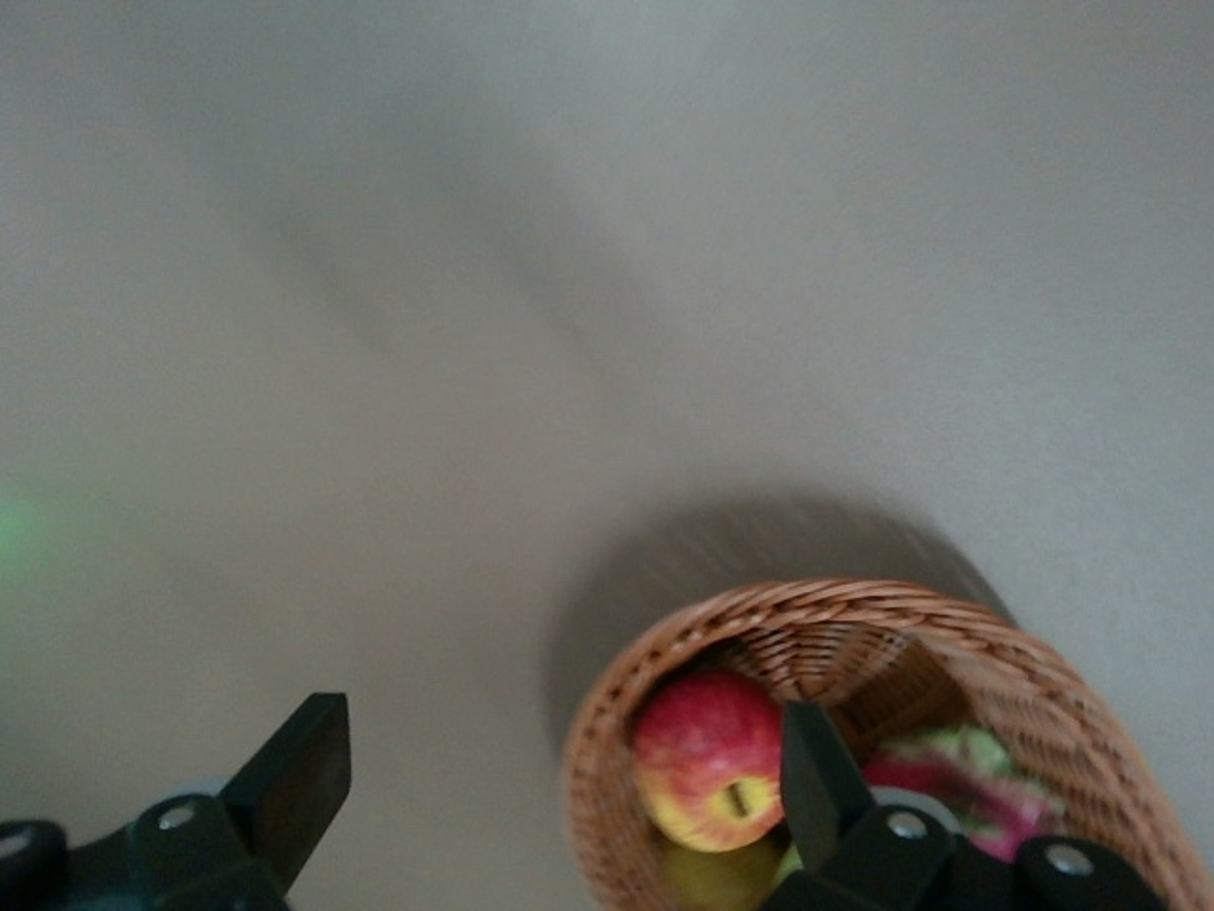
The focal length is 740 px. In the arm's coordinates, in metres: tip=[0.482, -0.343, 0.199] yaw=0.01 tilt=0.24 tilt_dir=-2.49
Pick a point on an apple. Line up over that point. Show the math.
Apple: pixel (712, 758)
Spot straight below the gripper: (671, 497)
Gap right in the picture ≈ 0.026 m
Gap up in the picture ≈ -0.084 m
Picture right, in the arm's axes = (cos(yaw), sin(yaw)) = (cos(0.01), sin(0.01)) = (1.000, 0.010)
Picture up, in the arm's axes = (-sin(yaw), cos(yaw)) = (-0.010, 1.000)
Move = gap right * picture right + gap up * picture up = 0.026 * (1.000, 0.010) + (-0.084) * (-0.010, 1.000) = (0.027, -0.084) m
New position = tip + move = (0.482, -0.343) + (0.027, -0.084) = (0.509, -0.427) m
Length of the move = sqrt(0.027^2 + (-0.084)^2) = 0.088 m
Lined up before moving (within 0.02 m)? 0.088 >= 0.02, so no
